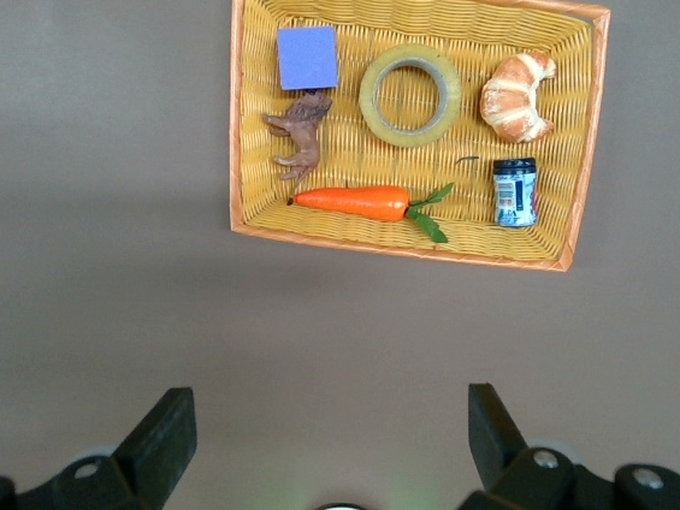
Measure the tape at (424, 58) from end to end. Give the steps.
Actual size ≈ 11.2 cm
Endpoints: (409, 45), (409, 147)
Apparent size = 147 - 45 = 102 px
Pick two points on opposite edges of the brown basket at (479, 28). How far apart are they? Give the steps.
Actual size ≈ 39.6 cm
Endpoints: (231, 100), (595, 139)
Apparent size = √((595 - 231)² + (139 - 100)²) = 366 px
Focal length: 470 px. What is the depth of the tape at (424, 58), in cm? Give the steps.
Depth = focal length · actual size / apparent size = 470 · 11.2 / 102 = 51.6 cm
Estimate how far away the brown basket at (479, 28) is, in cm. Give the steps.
Depth = focal length · actual size / apparent size = 470 · 39.6 / 366 = 50.9 cm
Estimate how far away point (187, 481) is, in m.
0.659
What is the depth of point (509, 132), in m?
0.523
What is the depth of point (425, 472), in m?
0.644
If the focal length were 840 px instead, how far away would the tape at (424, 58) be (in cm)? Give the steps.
Depth = focal length · actual size / apparent size = 840 · 11.2 / 102 = 92.2 cm
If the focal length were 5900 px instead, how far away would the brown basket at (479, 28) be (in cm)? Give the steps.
Depth = focal length · actual size / apparent size = 5900 · 39.6 / 366 = 638.4 cm
